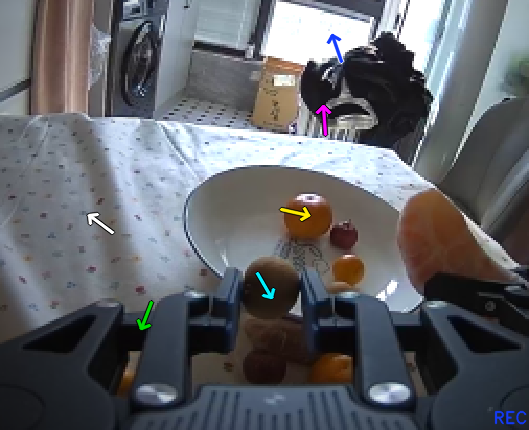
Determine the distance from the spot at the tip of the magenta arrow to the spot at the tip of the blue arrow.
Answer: 169.7 cm
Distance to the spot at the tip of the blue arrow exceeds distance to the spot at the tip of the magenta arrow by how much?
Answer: 138.1 cm
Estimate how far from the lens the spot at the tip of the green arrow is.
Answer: 9.1 cm
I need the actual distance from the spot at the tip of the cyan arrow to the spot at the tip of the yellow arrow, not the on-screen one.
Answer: 19.8 cm
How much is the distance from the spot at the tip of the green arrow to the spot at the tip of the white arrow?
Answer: 26.9 cm
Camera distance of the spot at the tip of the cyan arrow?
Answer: 15.0 cm
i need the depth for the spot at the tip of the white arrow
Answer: 32.8 cm
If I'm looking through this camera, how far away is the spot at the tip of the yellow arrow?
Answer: 34.2 cm
